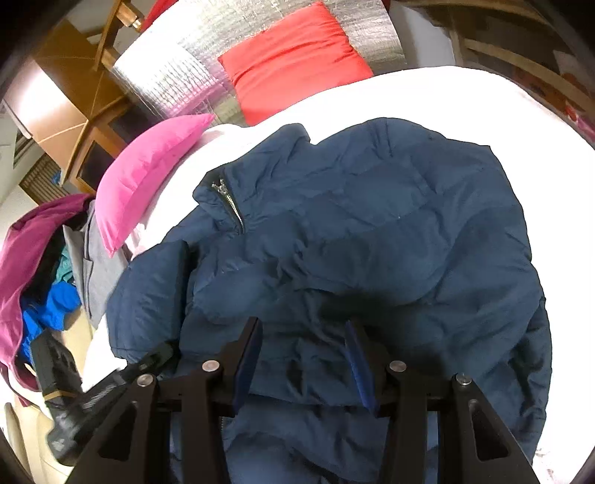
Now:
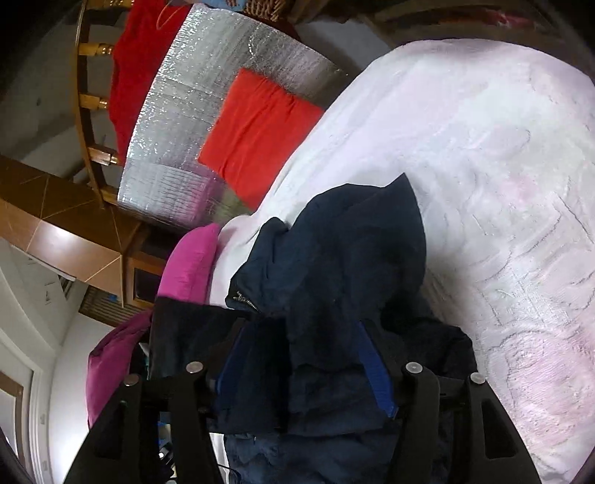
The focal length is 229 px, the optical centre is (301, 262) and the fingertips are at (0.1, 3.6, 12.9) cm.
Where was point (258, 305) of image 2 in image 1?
[241, 203]
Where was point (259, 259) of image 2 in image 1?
[270, 153]
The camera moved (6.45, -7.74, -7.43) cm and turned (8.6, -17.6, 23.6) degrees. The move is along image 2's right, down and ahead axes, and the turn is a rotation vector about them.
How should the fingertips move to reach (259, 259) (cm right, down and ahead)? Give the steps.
Same point in image 1: (270, 153)
Lens distortion: too large to triangulate
Estimated depth ≈ 33.2 cm
Right of the camera = (x − centre x) × depth / focal length = (259 − 301) × 33.2 / 229 = -6.1 cm
Down from the camera = (y − centre y) × depth / focal length = (259 − 262) × 33.2 / 229 = -0.4 cm
Offset = (right, down, depth) − fingertips = (-6.1, -0.4, 33.2) − (0.1, 3.6, 12.9) = (-6.2, -4.0, 20.3) cm
Is that point where the fingertips would close? no
